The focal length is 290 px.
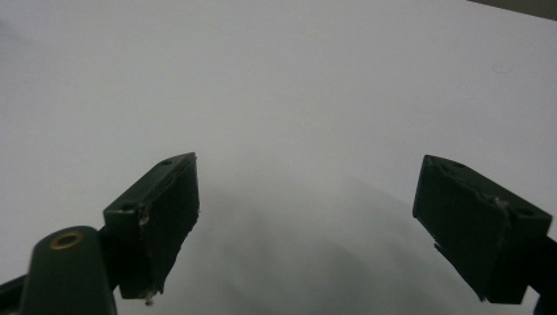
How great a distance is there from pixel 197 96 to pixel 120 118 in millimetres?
48

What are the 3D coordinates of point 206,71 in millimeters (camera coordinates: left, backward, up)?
(51, -204, 61)

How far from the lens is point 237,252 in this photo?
0.414 ft

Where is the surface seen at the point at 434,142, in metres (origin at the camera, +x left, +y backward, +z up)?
(-0.099, -0.181, 0.009)

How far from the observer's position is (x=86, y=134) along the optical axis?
0.519 ft

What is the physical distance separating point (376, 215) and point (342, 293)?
0.043 metres

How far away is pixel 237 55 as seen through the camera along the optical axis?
22.1cm

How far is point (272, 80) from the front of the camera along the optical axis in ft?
0.673

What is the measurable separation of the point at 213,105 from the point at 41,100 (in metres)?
0.103

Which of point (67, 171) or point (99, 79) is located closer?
point (67, 171)

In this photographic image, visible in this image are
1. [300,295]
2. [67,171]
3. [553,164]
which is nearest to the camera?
[300,295]

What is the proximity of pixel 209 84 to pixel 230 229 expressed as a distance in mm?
107

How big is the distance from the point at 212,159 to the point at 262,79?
79 mm

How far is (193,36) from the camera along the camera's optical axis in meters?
0.233

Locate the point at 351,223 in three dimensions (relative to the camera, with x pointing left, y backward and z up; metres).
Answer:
(-0.036, -0.140, -0.033)

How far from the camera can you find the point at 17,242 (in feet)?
0.393

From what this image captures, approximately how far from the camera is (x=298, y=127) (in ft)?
0.584

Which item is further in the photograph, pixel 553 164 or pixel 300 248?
pixel 553 164

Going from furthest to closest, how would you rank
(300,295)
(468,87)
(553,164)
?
(468,87) > (553,164) > (300,295)

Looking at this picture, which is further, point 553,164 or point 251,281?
point 553,164

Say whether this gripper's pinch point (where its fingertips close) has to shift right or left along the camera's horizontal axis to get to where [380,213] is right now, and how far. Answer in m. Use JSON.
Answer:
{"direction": "right", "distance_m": 0.043}

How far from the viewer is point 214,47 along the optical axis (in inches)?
8.85

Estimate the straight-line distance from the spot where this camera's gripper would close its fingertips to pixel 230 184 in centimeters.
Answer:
4.9

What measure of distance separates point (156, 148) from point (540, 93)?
0.290 metres

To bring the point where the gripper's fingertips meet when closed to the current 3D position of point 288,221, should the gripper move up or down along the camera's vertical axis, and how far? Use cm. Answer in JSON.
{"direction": "down", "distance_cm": 2.4}

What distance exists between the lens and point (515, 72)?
24.6 centimetres

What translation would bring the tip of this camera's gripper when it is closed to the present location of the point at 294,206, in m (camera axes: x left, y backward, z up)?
(0.000, -0.031, -0.018)
